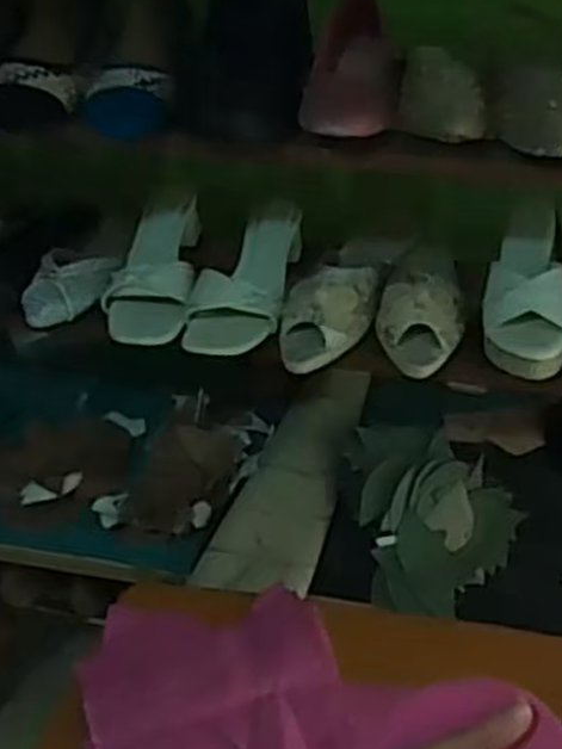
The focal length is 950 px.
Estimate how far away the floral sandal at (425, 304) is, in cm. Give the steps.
Edges: (420, 244), (420, 379)
True span ≈ 14.2 cm
Span in pixels = 379 - 244 = 135 px
Depth = focal length * true span / span in pixels = 950 * 14.2 / 135 = 99.9 cm
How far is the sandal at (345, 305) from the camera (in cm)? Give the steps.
Edges: (365, 236), (297, 374)
True span ≈ 16.4 cm
Span in pixels = sqrt((365 - 297)^2 + (374 - 236)^2) = 154 px
Depth = focal length * true span / span in pixels = 950 * 16.4 / 154 = 101.2 cm
